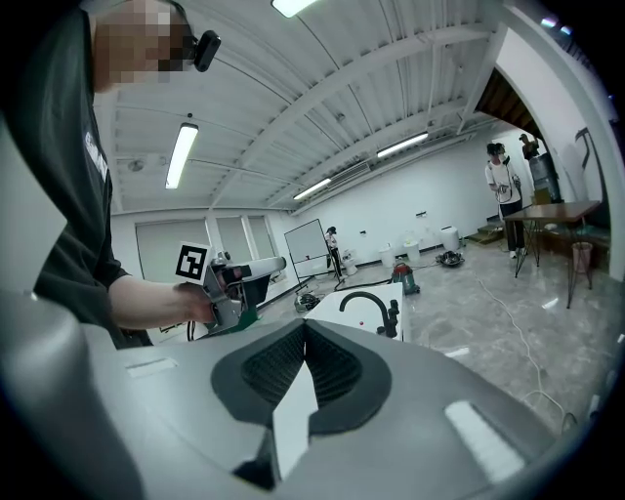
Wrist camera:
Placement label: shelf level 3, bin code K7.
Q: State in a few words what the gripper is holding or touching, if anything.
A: Possibly a flat white piece between its jaws
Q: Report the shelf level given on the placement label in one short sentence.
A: The label gives shelf level 3.
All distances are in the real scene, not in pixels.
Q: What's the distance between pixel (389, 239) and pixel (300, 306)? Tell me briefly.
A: I'd say 3.28 metres.
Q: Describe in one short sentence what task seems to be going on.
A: A person seems to be using handheld grippers near a white surface with a black curved faucet-like fixture, but the exact task is unclear.
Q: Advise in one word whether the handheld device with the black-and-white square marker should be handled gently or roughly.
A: Gently
